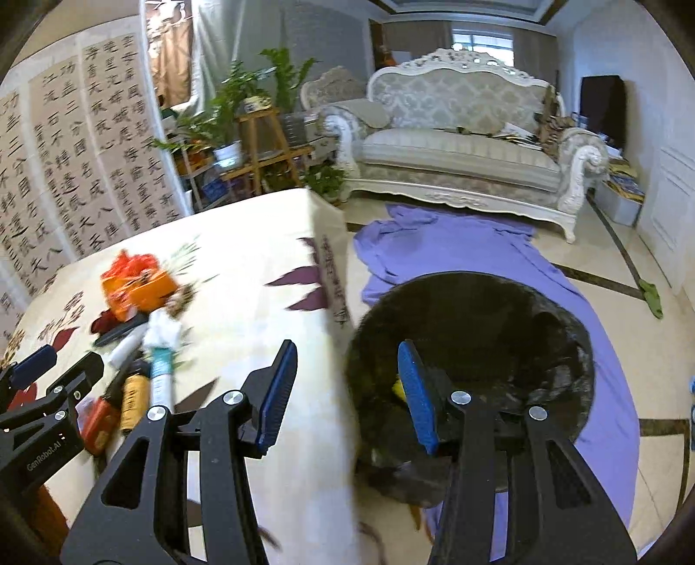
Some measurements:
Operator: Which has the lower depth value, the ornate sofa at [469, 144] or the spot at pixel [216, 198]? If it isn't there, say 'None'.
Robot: The ornate sofa at [469, 144]
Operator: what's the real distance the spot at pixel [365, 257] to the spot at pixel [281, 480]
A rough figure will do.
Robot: 124 centimetres
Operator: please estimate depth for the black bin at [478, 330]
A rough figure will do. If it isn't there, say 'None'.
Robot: 34 centimetres
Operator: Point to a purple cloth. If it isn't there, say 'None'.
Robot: [456, 243]
